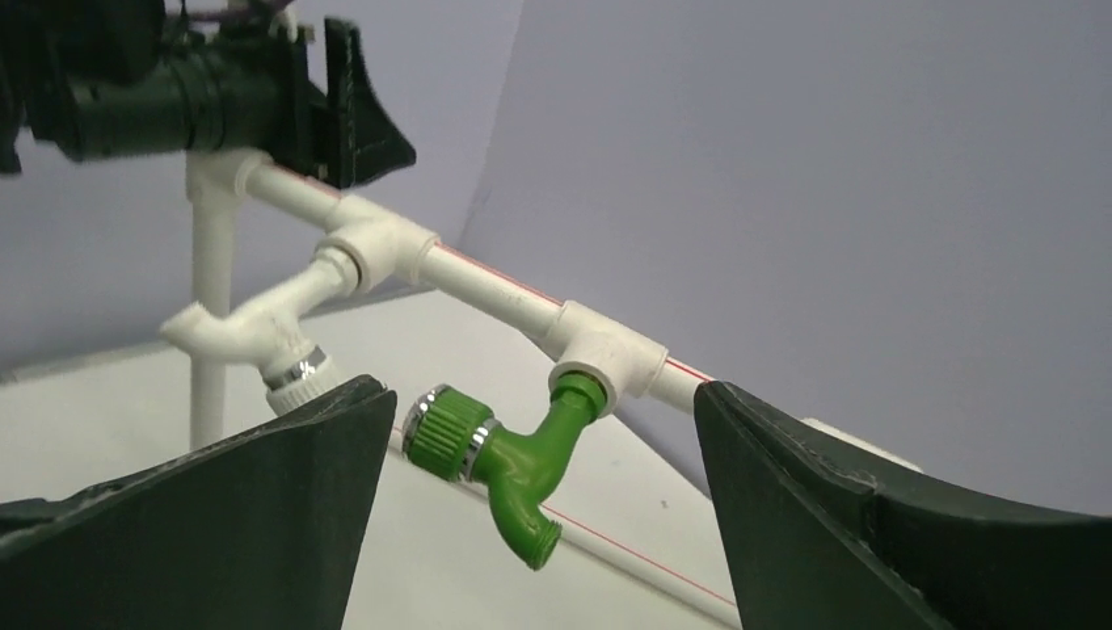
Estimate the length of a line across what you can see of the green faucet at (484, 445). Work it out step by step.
True span: about 7.1 cm
Endpoints: (407, 419), (563, 473)
Span in pixels = sqrt((563 - 407)^2 + (473 - 419)^2) = 165 px
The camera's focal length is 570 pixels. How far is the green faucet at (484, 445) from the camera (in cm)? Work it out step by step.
Depth = focal length * true span / span in pixels = 570 * 7.1 / 165 = 24.5 cm
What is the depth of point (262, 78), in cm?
31.9
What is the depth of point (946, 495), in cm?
6.8
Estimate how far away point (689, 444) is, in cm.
81.2
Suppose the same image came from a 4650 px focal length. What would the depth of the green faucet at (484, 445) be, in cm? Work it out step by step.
Depth = focal length * true span / span in pixels = 4650 * 7.1 / 165 = 200.1 cm
